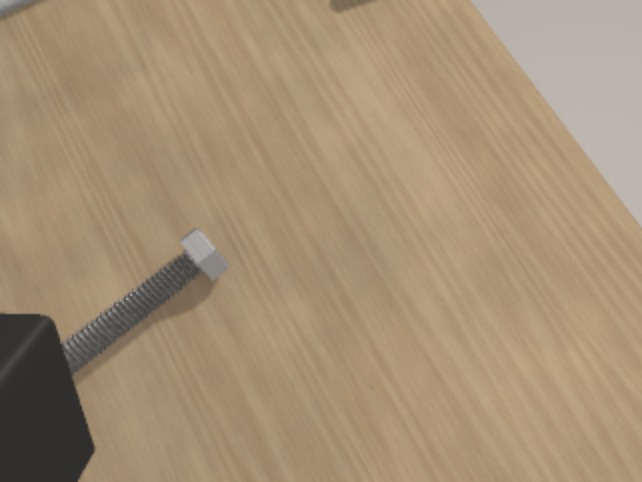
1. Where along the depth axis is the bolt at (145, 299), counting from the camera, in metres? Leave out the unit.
0.253
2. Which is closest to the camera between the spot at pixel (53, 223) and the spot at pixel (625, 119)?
spot at pixel (53, 223)
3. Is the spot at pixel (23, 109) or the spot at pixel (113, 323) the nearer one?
spot at pixel (113, 323)
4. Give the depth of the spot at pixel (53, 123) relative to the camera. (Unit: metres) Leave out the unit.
0.296
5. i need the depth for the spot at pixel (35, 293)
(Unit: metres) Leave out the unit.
0.273
